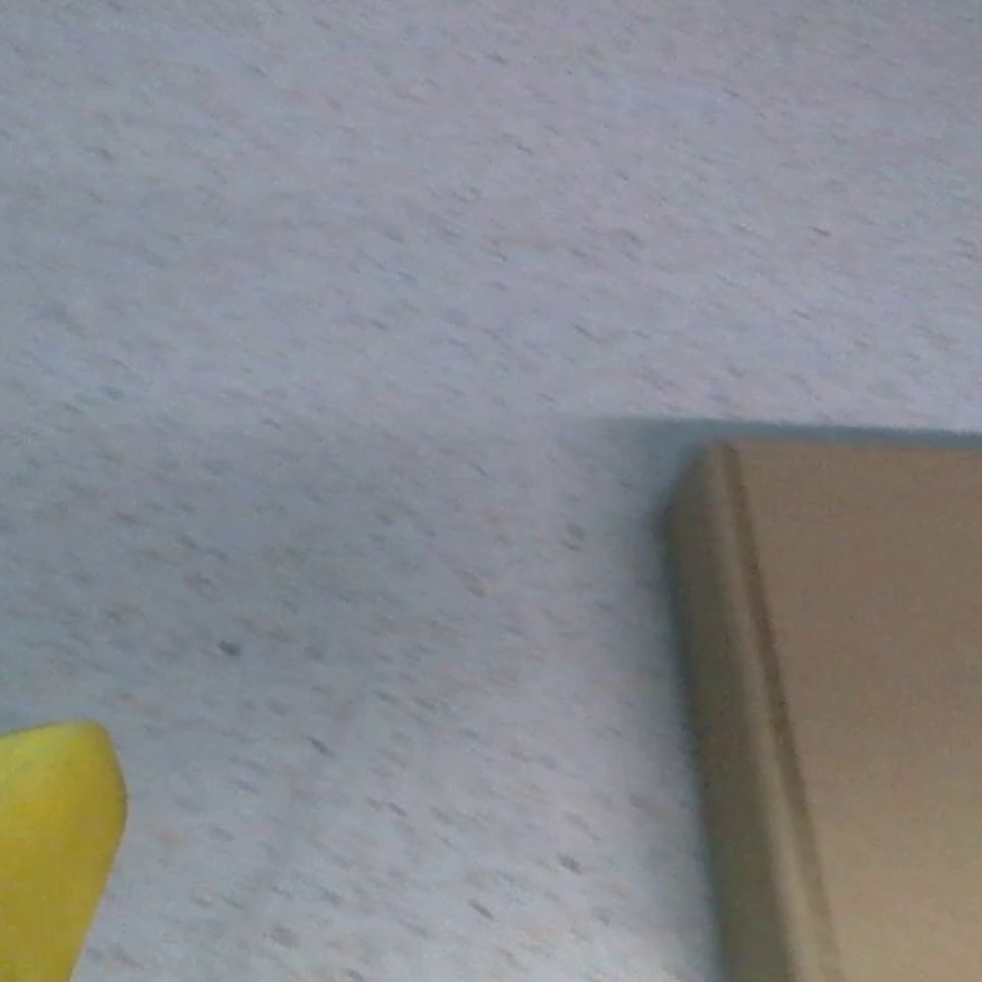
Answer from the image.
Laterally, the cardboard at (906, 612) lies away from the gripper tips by 98 mm to the right.
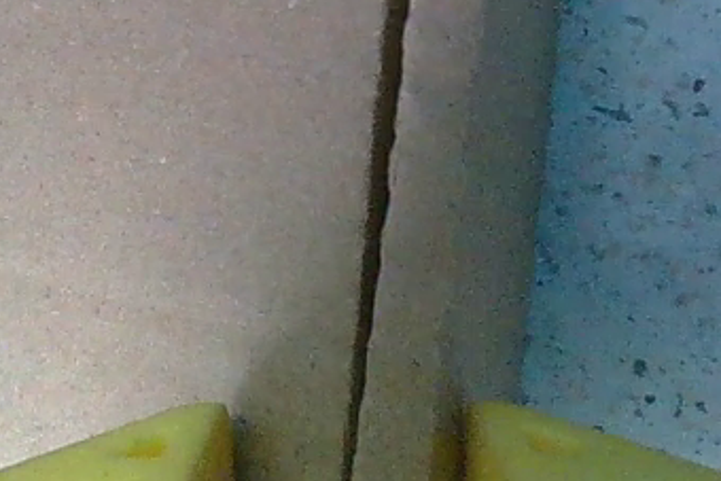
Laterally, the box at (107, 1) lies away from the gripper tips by 33 mm to the left.
